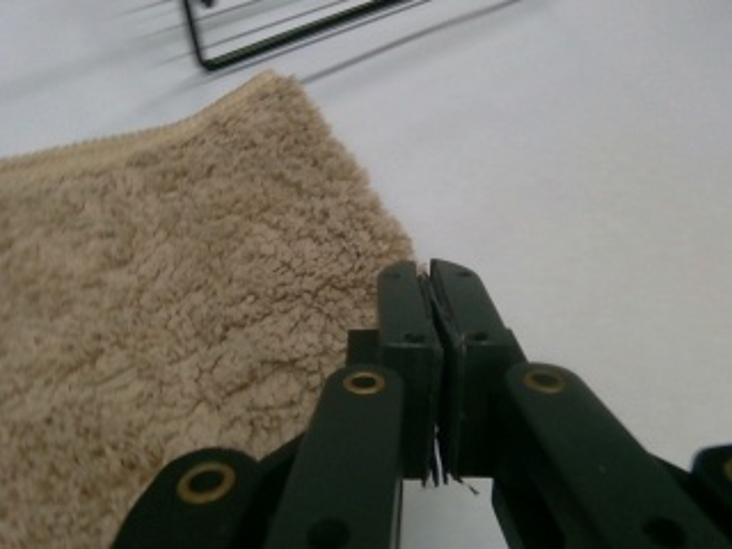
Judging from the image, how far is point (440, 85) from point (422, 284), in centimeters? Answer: around 14.4 cm
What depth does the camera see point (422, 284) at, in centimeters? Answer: around 9.9 cm
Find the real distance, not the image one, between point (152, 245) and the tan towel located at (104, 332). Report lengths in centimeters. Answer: around 3.3 cm
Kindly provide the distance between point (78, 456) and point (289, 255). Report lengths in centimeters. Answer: around 7.7 cm
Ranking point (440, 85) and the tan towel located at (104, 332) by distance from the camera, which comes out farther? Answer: point (440, 85)
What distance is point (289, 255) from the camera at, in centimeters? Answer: around 15.5 cm
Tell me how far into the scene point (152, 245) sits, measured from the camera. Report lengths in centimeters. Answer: around 15.0 cm
